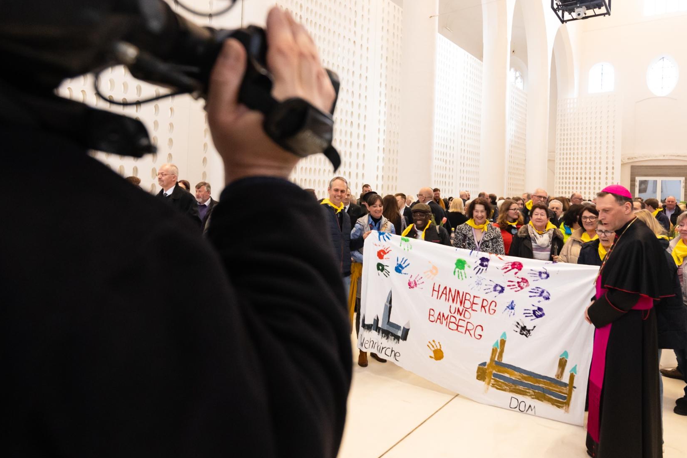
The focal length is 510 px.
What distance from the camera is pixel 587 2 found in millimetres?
12084

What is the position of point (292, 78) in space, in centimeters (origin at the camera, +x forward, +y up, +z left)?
(61, 18, 6)

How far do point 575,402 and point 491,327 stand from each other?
74 centimetres

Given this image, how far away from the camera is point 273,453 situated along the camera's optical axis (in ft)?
1.47

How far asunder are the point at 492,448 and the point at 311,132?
334 centimetres

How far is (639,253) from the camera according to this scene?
2946mm

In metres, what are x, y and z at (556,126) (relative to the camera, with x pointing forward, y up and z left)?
(20.18, 3.95, -8.13)

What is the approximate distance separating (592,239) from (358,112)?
6.67 meters

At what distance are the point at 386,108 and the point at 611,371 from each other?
9686mm

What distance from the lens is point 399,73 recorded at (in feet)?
40.7

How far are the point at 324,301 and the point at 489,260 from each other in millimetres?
3750

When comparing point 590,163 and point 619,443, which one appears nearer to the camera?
point 619,443

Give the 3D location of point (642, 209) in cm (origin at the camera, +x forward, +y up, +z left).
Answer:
(385, 14, -215)

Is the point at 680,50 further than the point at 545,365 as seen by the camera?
Yes

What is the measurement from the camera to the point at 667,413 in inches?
165

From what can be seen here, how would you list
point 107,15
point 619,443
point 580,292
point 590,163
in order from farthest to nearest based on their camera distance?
1. point 590,163
2. point 580,292
3. point 619,443
4. point 107,15

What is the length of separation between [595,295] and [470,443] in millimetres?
1262

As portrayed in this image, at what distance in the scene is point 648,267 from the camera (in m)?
2.93

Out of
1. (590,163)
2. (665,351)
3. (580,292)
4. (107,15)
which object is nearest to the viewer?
(107,15)

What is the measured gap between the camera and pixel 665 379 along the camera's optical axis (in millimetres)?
4996

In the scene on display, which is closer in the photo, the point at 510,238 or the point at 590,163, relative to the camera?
the point at 510,238

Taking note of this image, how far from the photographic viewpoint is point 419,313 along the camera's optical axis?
4.43 metres

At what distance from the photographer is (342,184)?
19.0 feet
